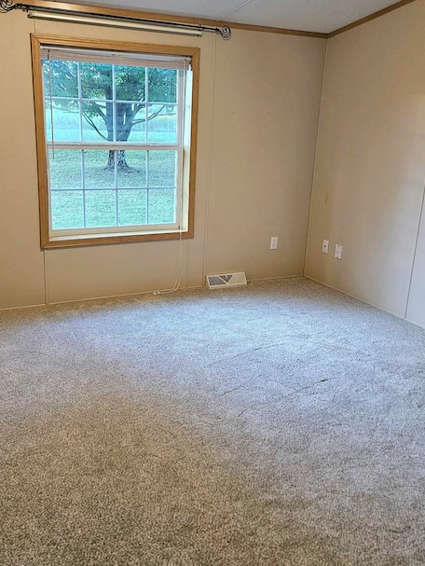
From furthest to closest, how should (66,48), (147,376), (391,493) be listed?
(66,48) → (147,376) → (391,493)

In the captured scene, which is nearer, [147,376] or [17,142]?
[147,376]

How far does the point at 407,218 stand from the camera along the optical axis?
3.37m

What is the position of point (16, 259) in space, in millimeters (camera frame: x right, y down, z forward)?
(-1498, -179, 3345)

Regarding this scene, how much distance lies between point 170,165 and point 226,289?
1.20 meters

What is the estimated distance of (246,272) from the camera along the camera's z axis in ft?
14.0

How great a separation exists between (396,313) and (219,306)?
1.36 meters

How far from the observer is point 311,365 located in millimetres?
2764

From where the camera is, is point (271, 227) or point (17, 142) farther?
point (271, 227)

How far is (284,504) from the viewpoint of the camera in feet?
5.57

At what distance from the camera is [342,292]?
4.08 metres

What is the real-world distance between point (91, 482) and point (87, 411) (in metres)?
0.48

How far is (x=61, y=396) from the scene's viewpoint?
7.53 ft

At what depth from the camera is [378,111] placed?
11.5 feet

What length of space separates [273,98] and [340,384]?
2.54m

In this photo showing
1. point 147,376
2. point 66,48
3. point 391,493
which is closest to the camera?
point 391,493

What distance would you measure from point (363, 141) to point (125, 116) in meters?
1.93

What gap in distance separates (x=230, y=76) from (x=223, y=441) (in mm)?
2914

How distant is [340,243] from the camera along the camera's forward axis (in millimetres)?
4036

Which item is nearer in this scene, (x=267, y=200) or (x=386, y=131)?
(x=386, y=131)

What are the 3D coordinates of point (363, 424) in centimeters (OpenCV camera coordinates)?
(71, 67, 221)

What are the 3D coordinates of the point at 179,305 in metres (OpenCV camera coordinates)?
(-0.27, 0.18, 3.62)

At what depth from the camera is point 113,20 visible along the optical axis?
3161 mm
